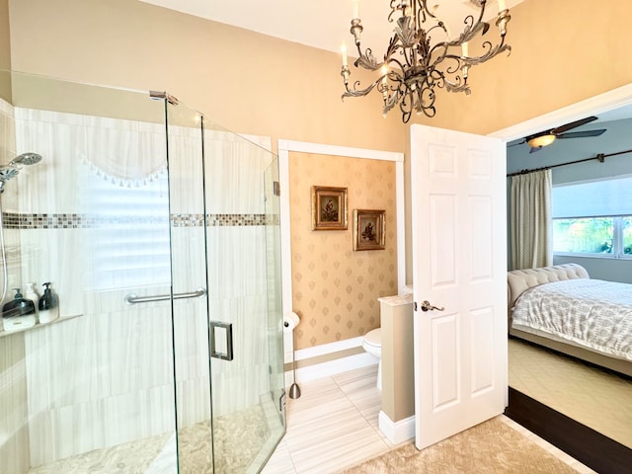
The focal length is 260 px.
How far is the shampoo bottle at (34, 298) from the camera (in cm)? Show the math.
Edges: (25, 284), (38, 322)
Real span ≈ 23.3 cm
Span in the image = √((38 − 25)² + (322 − 284)²) = 40 px
Depth = focal length × real span / span in the image = 260 × 23.3 / 40 = 151.4 cm
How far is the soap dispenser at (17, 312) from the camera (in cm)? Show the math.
Edges: (18, 288), (18, 330)
Real span ≈ 23.5 cm
Span in the image = 330 − 288 = 42 px
Depth = focal length × real span / span in the image = 260 × 23.5 / 42 = 145.5 cm
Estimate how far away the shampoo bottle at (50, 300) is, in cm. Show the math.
Edges: (48, 281), (48, 322)
Real span ≈ 24.5 cm
Span in the image = 322 − 281 = 41 px
Depth = focal length × real span / span in the image = 260 × 24.5 / 41 = 155.4 cm
